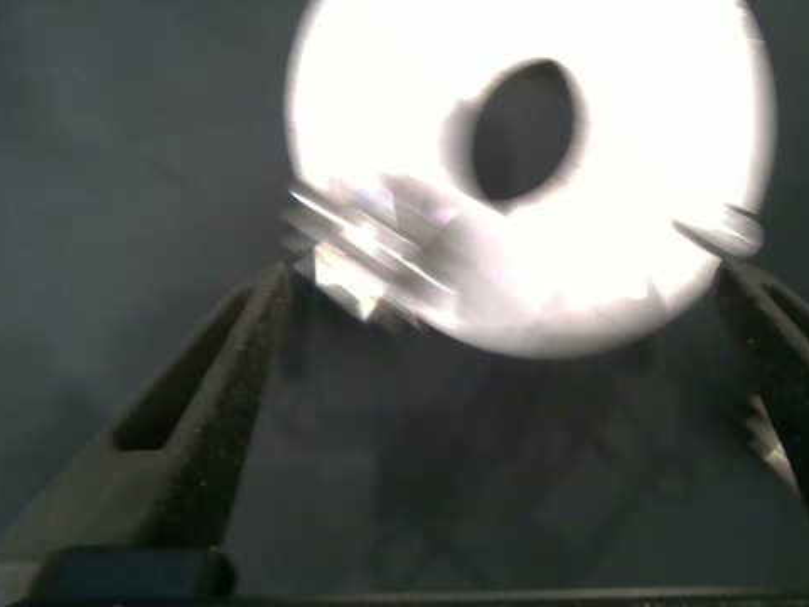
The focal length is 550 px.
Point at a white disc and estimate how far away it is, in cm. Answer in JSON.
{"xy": [575, 270], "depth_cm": 18.7}
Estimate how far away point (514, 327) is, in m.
0.195
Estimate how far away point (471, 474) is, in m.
0.214
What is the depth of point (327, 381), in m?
0.204
